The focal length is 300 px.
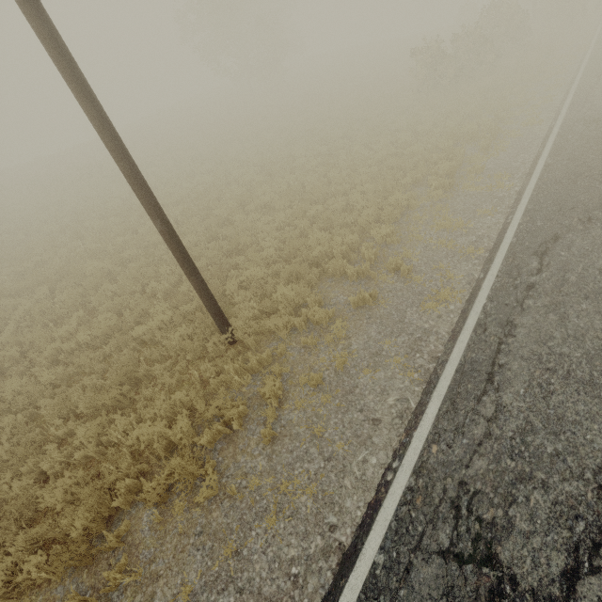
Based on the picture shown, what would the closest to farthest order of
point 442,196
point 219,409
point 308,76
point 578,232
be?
point 219,409, point 578,232, point 442,196, point 308,76

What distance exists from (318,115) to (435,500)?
2219cm

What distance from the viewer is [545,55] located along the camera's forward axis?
19750mm

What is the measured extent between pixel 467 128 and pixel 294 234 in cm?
975

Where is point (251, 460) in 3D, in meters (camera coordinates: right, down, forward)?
(-0.85, 2.75, 5.20)

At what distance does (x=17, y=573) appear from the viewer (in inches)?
189

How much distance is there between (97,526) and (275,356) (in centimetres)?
408

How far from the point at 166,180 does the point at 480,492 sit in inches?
803

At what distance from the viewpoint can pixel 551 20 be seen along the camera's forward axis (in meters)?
26.8

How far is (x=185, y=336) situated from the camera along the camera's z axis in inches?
301

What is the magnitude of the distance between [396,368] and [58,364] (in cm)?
912

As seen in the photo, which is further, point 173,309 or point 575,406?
point 173,309

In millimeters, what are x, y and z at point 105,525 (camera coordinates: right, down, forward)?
(-3270, 3759, 5043)

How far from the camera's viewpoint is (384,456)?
4.74 meters

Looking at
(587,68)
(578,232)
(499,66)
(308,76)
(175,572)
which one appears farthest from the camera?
(308,76)

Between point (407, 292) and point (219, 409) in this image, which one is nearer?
point (219, 409)

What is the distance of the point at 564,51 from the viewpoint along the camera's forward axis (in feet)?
63.8

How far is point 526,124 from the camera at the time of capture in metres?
12.5

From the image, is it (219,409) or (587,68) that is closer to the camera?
(219,409)

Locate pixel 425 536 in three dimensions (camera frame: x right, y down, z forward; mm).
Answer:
(1585, 2997, 3828)

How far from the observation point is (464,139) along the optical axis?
1270cm
